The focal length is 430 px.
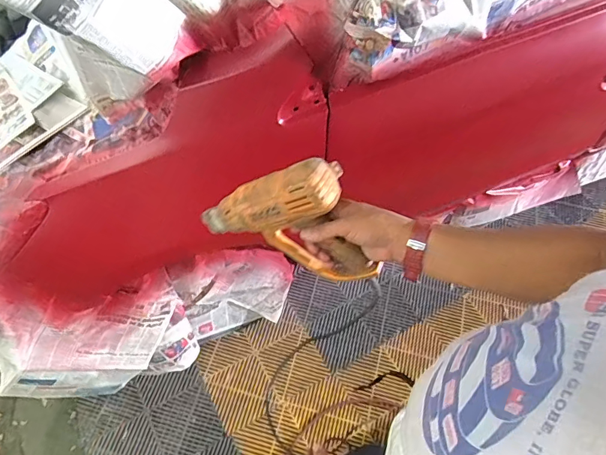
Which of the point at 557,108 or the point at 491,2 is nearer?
the point at 491,2

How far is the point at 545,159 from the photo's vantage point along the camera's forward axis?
1.477m

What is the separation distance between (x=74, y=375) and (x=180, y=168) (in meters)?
0.698

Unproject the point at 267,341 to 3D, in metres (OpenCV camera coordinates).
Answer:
(-0.128, 0.407, 1.540)

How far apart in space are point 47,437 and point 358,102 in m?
1.397

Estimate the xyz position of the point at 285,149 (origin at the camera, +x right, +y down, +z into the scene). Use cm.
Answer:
(-3.8, -16.5, 91.7)

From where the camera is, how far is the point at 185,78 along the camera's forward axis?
82.2 cm

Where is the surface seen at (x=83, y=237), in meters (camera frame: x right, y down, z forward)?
(-0.470, 0.021, 0.920)

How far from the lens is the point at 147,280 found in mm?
1061

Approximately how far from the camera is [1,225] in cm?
82.4

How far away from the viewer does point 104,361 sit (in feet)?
3.839

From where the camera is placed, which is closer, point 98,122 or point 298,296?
point 98,122

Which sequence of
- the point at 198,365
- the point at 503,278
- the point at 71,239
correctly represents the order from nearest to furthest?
1. the point at 503,278
2. the point at 71,239
3. the point at 198,365

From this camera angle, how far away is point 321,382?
1486 millimetres

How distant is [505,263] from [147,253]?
2.595 ft

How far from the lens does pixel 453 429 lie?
0.370 m

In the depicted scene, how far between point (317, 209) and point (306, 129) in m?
0.425

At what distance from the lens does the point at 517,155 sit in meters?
1.404

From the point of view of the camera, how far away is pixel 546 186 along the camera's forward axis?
5.358 ft

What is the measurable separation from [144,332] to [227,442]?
48.4cm

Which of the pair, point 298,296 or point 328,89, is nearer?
point 328,89

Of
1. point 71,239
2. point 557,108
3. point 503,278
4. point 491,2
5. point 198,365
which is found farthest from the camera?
point 198,365

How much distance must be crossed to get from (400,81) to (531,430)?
786 millimetres
